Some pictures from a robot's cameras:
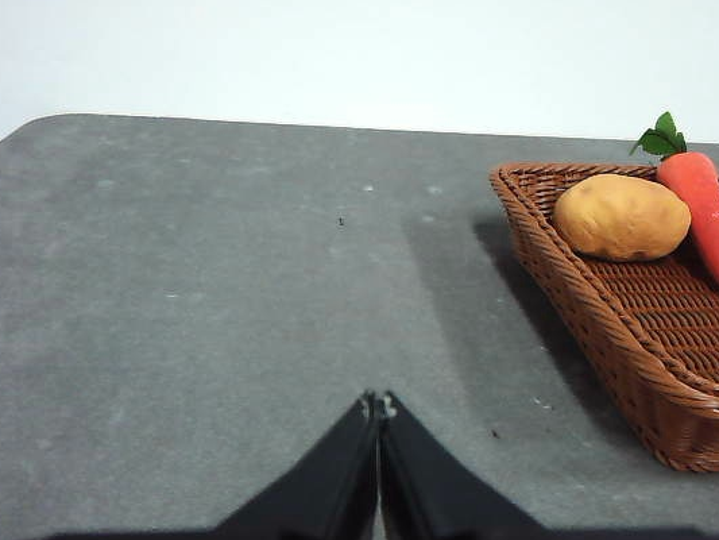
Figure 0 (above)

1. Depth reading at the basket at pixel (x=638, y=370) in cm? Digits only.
25.5
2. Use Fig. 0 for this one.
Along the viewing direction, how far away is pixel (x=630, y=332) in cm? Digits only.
27.0
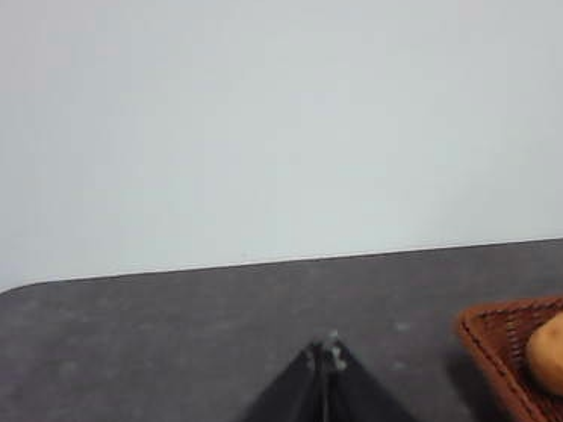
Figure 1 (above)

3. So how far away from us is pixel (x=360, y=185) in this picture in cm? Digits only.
79.5
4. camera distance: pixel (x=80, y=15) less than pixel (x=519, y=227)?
yes
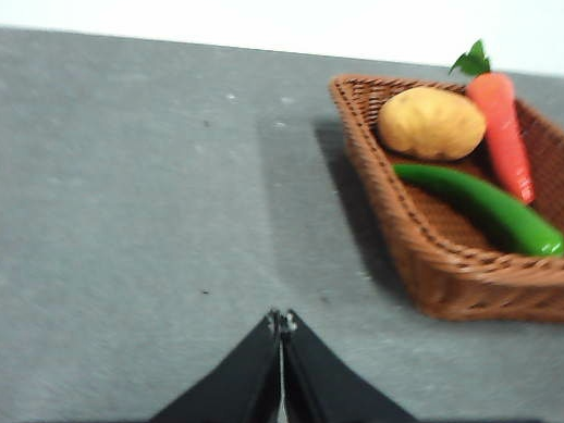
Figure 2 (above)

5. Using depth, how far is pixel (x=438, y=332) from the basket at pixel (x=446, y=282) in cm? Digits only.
4.2
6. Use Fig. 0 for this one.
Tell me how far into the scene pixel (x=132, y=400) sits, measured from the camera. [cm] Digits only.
31.0
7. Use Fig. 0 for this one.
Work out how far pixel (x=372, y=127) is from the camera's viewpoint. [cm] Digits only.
76.0
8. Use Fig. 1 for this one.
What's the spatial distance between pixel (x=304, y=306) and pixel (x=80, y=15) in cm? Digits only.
37.3
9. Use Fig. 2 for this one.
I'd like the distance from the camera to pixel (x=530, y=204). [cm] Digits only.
41.6
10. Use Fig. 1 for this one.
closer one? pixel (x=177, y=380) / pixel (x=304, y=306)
pixel (x=177, y=380)
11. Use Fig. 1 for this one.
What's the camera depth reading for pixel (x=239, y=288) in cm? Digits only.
75.1
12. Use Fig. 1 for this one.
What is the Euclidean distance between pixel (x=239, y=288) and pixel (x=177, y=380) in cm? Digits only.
19.1
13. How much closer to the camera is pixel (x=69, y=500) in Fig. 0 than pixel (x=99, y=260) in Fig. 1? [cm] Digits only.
54.6
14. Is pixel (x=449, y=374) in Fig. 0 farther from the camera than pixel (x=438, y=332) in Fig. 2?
yes
